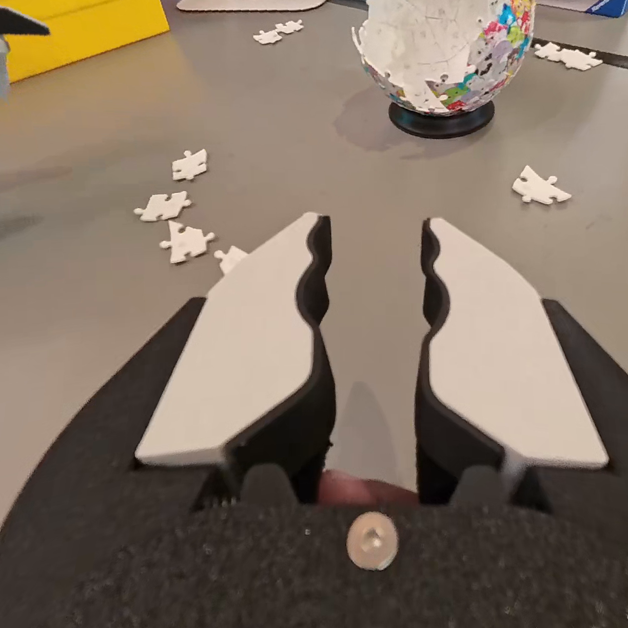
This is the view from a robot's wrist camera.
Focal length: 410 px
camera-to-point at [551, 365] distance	0.073m
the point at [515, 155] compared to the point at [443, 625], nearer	the point at [443, 625]
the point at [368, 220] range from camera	0.273m
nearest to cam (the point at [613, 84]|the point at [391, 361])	the point at [391, 361]
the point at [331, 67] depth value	0.408m
